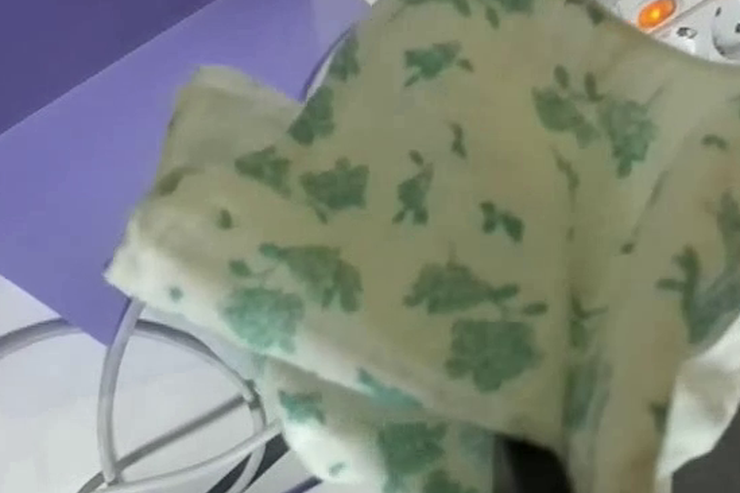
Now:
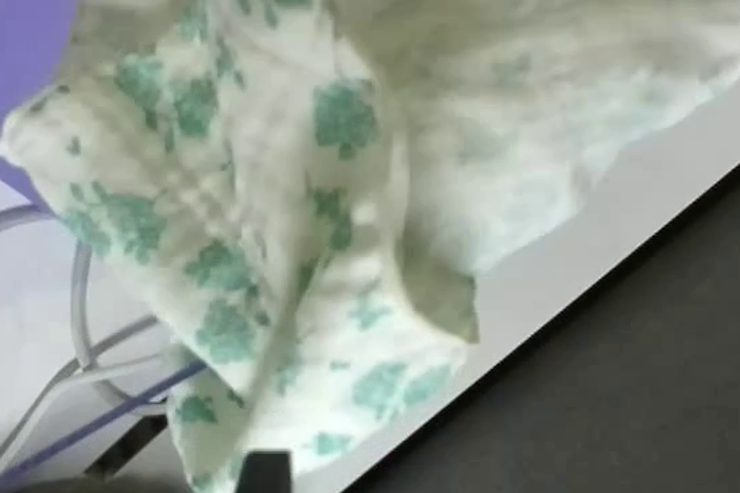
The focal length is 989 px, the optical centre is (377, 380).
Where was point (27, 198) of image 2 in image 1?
[56, 312]
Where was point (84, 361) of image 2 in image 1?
[109, 476]
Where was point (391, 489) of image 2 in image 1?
out of view
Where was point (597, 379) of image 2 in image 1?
out of view
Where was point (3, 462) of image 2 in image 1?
out of view
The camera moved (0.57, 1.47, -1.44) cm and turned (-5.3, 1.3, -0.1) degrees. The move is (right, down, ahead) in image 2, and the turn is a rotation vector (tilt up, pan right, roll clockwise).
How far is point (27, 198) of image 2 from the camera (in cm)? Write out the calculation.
Same point in image 1: (56, 312)
Lens distortion: small
With the camera's turn undone = (56, 312) rotated by (5.3, -1.3, 0.1) degrees = (28, 218)
Shift in y = 218 - 198 = 20 px
Pixels from centre = 218 - 380 = -162 px
Depth = (focal length * move down - pixels from centre * move ahead) / shift = (989 * 1.47 - (-162) * (-1.44)) / 20 = (1453.83 - 233.28) / 20 = 1220.55 / 20 = 61.0 cm
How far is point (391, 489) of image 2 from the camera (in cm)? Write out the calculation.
Same point in image 1: out of view, so can't triangulate
Depth ~ 78.5 cm
